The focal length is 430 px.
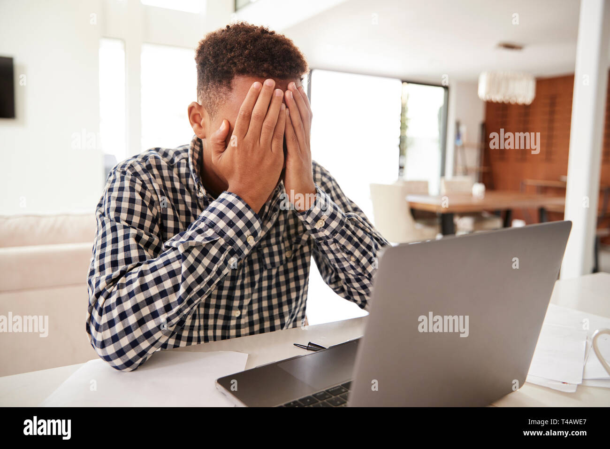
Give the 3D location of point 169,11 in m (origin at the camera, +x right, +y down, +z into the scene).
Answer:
(-1.39, -2.18, 4.43)

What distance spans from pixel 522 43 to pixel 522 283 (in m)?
5.32

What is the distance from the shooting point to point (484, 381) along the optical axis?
587 mm

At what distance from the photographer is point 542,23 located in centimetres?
414

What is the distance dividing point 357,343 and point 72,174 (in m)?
4.20

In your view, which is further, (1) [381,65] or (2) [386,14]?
(1) [381,65]

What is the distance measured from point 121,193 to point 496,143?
7797 millimetres

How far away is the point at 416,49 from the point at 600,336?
16.3 feet

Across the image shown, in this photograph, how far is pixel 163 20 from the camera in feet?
14.5

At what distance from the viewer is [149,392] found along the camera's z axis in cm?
63

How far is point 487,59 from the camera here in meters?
5.67

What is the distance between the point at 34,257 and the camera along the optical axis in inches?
60.7

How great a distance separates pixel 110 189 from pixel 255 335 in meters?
0.42

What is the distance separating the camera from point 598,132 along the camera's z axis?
2.24 meters

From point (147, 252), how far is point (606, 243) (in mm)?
6870

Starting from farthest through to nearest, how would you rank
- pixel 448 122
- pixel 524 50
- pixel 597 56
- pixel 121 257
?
pixel 448 122 > pixel 524 50 > pixel 597 56 > pixel 121 257

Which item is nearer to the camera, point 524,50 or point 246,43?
point 246,43

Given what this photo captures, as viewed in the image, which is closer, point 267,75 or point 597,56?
point 267,75

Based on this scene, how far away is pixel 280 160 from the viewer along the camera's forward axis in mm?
857

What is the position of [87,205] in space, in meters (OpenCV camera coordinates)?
(-2.15, -0.19, 4.26)

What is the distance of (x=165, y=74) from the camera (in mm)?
4613

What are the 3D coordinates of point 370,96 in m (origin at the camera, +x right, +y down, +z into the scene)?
(1.04, -2.04, 6.84)

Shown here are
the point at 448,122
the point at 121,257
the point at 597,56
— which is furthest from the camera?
the point at 448,122
